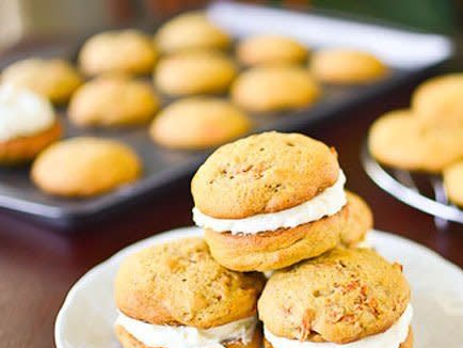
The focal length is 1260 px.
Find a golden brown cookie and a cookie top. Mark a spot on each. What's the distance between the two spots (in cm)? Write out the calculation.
Golden brown cookie: pixel (186, 310), depth ≈ 56.9 cm
Cookie top: pixel (335, 297), depth ≈ 55.5 cm
Difference in the image plane ≈ 6.7 cm
Depth difference = 56.9 − 55.5 = 1.4 cm
Straight-line distance = √(difference in the image plane² + depth difference²) = √(6.7² + 1.4²) = 6.8 cm
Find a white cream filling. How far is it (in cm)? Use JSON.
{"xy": [281, 217], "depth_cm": 57.6}
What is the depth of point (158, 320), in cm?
57.4
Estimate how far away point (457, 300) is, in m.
0.629
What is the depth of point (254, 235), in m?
0.577
